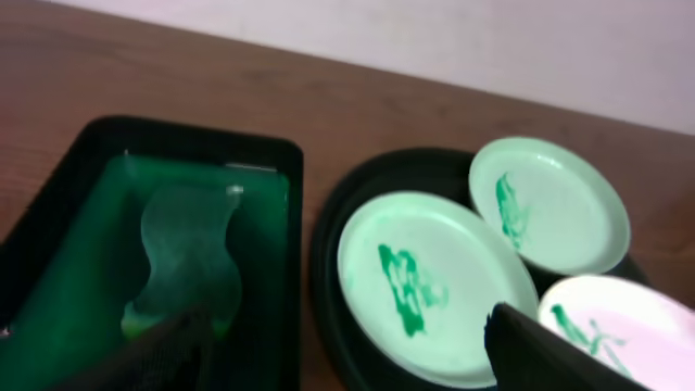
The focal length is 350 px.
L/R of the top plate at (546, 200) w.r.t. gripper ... right
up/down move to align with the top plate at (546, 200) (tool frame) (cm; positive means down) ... 12
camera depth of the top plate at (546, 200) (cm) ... 42
